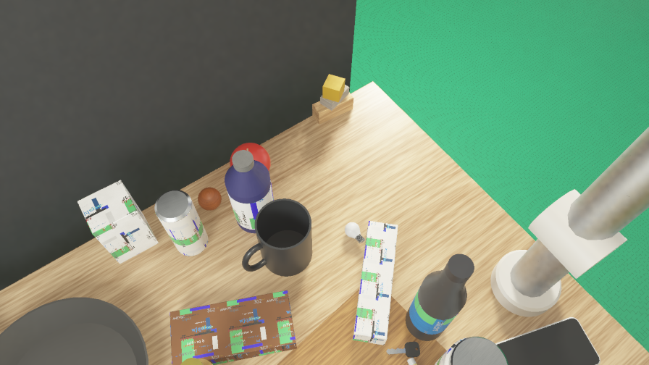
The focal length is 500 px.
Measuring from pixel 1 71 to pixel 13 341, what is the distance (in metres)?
0.385

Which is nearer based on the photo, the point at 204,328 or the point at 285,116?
the point at 204,328

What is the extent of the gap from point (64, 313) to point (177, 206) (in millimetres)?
242

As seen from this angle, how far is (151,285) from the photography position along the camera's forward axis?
80.0 cm

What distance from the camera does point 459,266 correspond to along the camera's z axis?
1.888 ft

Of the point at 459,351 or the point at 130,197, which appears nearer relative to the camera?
the point at 459,351

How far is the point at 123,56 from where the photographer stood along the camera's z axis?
0.720 m

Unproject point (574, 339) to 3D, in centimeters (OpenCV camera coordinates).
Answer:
(37.5, 23.5, 75.5)

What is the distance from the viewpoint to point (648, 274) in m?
1.796

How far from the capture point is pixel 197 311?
74.2 centimetres

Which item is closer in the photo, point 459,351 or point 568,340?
point 459,351

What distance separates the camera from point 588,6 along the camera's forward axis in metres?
2.515

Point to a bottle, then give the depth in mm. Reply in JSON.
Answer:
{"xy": [248, 188], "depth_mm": 735}

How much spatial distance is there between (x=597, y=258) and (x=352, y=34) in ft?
2.073

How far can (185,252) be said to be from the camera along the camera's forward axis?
31.85 inches

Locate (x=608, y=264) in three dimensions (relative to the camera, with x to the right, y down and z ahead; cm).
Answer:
(102.5, 29.6, 181.3)

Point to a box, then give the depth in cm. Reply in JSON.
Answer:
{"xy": [233, 329], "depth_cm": 72.8}

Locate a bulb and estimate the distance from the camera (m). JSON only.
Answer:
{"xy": [354, 232], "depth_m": 0.827}

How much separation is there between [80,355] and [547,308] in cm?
69.7

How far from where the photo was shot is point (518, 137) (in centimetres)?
210.0
